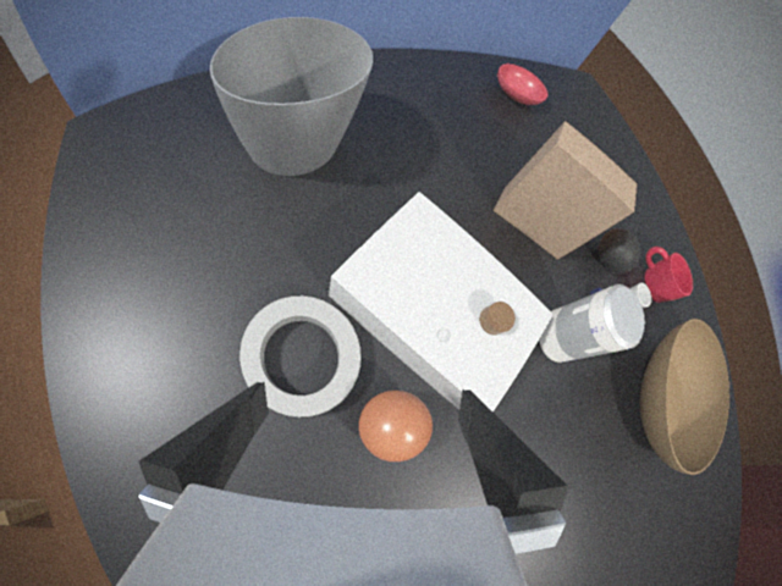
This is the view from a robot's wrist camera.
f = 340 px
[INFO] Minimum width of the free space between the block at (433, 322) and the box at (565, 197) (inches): 4.0 inches
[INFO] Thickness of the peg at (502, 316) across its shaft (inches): 1.1 inches
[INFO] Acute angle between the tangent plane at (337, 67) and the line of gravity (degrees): 9°
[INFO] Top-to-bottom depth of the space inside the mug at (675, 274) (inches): 2.3 inches
